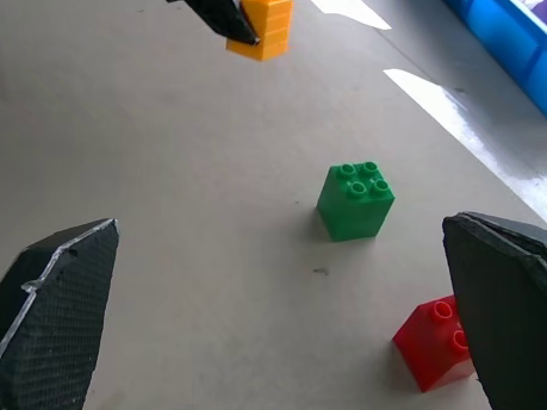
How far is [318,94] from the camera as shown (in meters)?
0.392

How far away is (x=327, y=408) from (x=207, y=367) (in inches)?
2.33

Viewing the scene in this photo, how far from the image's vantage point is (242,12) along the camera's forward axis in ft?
0.911

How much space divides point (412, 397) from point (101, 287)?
0.193 meters

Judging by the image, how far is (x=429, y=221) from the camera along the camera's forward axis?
0.317m

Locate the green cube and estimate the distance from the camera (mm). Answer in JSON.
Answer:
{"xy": [355, 202], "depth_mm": 273}

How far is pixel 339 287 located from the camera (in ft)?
0.896

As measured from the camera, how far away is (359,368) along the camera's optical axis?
242 mm

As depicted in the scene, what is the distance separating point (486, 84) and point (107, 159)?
0.346 metres

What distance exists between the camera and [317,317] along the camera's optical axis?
0.258 metres

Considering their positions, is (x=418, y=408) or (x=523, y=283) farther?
(x=418, y=408)

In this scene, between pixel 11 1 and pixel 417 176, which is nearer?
pixel 417 176

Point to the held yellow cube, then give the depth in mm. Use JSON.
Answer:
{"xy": [263, 20], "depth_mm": 279}

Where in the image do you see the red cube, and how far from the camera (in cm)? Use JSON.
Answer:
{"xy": [440, 345], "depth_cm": 22.6}

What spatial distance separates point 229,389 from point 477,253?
16.8 centimetres

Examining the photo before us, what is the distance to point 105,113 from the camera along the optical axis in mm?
336

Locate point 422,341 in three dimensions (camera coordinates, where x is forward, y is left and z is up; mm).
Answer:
(236, -72, -66)

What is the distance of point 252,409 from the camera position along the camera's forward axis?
8.69 inches

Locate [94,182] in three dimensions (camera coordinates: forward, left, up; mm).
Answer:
(294, 114, 14)

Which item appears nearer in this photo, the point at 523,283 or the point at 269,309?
the point at 523,283
